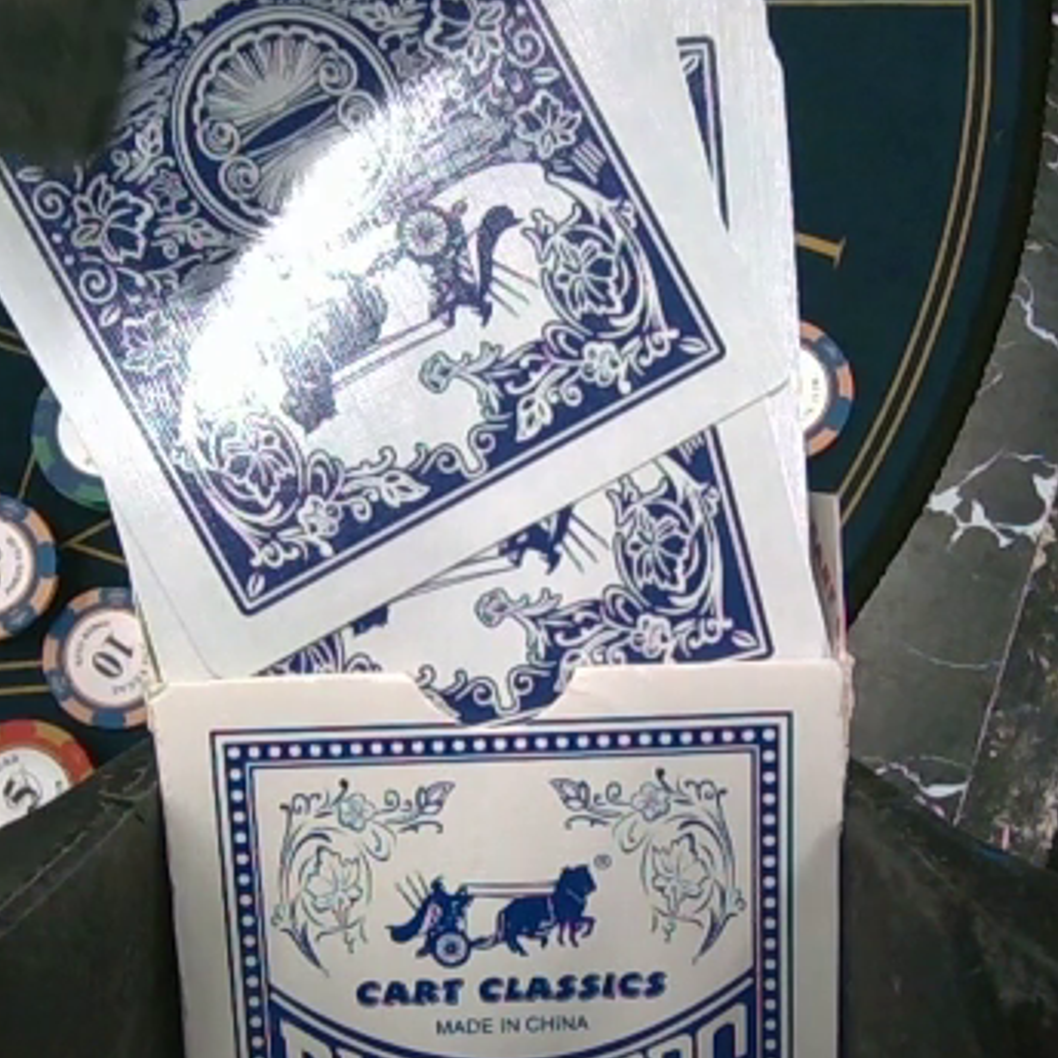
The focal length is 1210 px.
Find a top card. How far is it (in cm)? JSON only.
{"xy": [389, 281], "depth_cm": 11.3}
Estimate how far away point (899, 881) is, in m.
0.096
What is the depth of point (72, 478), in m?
0.327
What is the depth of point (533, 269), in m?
0.112
